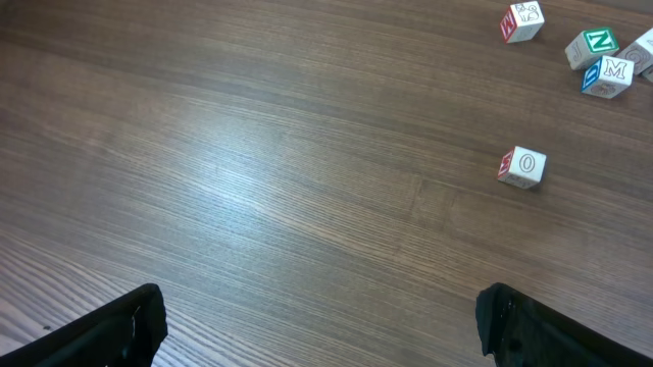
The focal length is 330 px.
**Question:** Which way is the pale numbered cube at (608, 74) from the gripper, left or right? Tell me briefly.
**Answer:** Right, I think.

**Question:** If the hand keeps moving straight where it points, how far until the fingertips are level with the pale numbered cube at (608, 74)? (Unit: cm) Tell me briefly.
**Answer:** 29.9 cm ahead.

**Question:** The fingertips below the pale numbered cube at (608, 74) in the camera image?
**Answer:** Yes.

